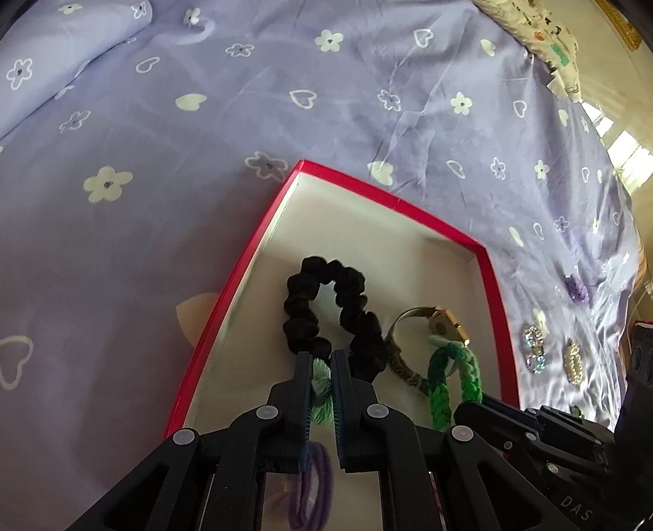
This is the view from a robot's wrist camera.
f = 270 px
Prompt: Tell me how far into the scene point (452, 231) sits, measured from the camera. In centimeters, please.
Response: 26 centimeters

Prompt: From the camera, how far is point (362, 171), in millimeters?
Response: 305 millimeters

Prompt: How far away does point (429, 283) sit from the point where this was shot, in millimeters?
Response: 232 millimeters

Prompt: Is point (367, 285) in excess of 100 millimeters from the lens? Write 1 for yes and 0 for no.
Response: 1

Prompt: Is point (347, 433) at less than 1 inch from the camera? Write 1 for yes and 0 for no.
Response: 0

